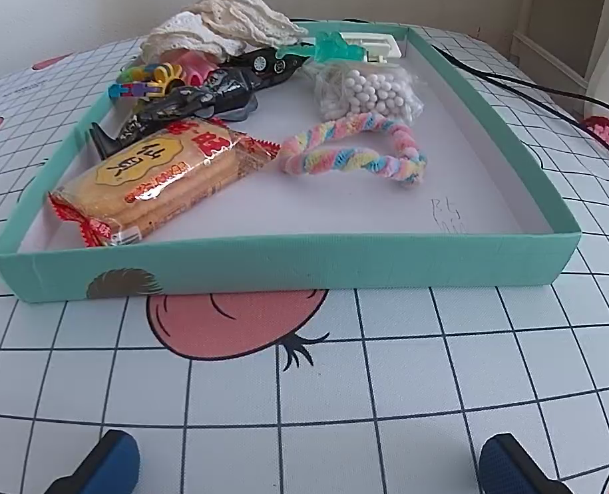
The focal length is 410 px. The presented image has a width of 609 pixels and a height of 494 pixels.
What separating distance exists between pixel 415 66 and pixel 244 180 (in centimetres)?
22.3

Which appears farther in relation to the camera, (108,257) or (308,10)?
(308,10)

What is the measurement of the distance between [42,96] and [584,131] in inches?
19.70

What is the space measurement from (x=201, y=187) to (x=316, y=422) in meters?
0.113

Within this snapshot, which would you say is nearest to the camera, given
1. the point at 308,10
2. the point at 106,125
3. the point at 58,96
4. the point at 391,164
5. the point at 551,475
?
the point at 551,475

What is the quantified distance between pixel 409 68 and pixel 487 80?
76 millimetres

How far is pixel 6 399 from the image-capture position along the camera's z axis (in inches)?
4.51

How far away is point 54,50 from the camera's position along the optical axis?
0.504m

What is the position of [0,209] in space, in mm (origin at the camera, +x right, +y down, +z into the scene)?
(-185, -32, 201)

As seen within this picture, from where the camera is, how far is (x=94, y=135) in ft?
0.665

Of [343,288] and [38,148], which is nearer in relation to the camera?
[343,288]

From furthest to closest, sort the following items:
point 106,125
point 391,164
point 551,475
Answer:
1. point 106,125
2. point 391,164
3. point 551,475

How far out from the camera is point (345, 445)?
0.356 ft

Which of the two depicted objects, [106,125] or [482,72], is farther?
[482,72]

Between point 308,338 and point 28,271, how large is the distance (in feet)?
0.361

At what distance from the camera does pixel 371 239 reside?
0.130m

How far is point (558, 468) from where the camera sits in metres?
0.099

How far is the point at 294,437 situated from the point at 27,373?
0.340 ft

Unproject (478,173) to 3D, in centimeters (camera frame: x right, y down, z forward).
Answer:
(9.3, -4.2, 20.6)

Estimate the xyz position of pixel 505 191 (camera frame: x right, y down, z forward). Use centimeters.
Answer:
(10.1, -3.1, 19.0)

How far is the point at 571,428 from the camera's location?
10.8cm

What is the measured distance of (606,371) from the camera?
124 millimetres

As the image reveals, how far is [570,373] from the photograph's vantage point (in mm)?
124
